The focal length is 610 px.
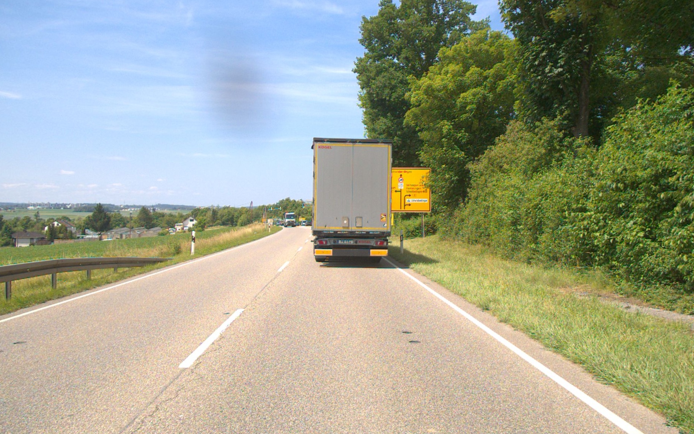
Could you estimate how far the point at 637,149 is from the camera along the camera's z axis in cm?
1326

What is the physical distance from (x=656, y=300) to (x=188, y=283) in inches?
418

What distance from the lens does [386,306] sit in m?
11.0

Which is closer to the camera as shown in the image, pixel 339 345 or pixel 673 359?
pixel 673 359

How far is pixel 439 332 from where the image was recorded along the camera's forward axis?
849cm

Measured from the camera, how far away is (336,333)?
831 cm

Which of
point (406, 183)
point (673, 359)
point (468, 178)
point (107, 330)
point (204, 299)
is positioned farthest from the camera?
point (406, 183)

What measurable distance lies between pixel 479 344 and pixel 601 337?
150 centimetres

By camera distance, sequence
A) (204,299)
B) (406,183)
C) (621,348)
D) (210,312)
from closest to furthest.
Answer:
1. (621,348)
2. (210,312)
3. (204,299)
4. (406,183)

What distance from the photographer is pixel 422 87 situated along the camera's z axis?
114ft

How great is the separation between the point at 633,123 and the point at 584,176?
6.62ft

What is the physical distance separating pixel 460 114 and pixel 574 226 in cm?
1995

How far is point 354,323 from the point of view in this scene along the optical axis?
917 cm

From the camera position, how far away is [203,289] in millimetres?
13948

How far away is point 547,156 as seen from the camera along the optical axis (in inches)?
826

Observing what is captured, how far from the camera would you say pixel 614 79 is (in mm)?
25305

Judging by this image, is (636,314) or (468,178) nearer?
(636,314)

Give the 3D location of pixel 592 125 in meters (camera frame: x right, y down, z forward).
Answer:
(9.63, -3.40, 23.96)

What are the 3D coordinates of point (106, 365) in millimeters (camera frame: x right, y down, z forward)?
(-2584, 1515, 6579)

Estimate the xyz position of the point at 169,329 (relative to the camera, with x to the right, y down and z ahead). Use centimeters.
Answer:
(-252, 152, 871)

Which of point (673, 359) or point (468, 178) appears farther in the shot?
point (468, 178)

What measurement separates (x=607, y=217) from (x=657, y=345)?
7048 millimetres

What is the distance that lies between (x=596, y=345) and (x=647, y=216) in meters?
6.19
